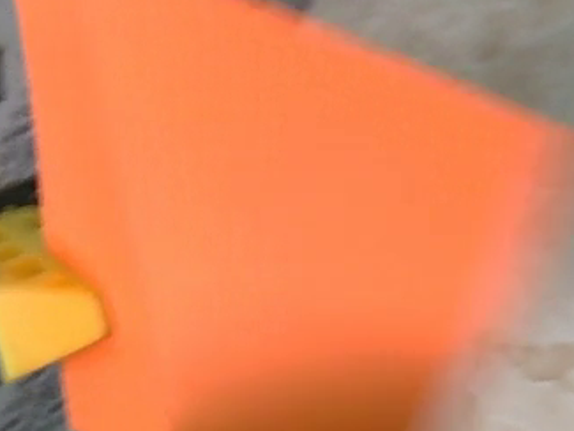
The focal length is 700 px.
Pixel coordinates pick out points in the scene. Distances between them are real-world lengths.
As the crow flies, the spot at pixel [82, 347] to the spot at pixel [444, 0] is 20.8 inches.
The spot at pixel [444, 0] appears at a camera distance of 24.9 inches.
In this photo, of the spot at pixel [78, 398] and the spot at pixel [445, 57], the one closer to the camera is the spot at pixel [78, 398].
